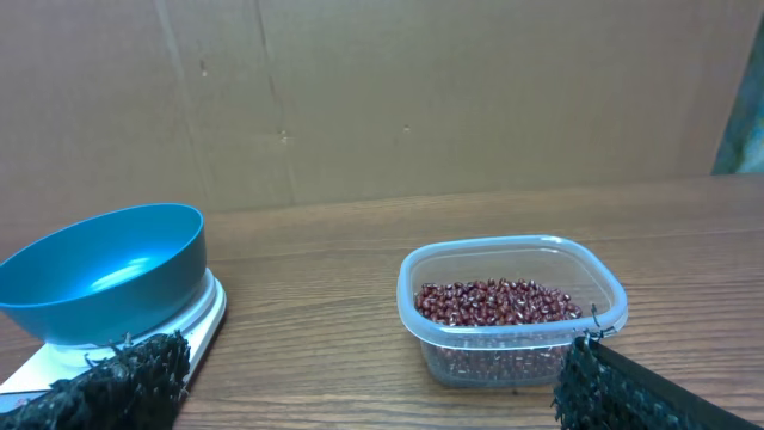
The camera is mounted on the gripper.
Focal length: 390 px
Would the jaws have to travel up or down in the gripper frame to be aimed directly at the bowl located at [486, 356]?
To aim directly at the bowl located at [486, 356], the end effector must shift, in its own frame, down.

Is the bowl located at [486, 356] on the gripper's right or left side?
right

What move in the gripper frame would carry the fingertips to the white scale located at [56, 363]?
Go 0.277 m left, 0.182 m down and 0.172 m forward.

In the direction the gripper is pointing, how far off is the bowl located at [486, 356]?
0.129 m in the pointing direction.

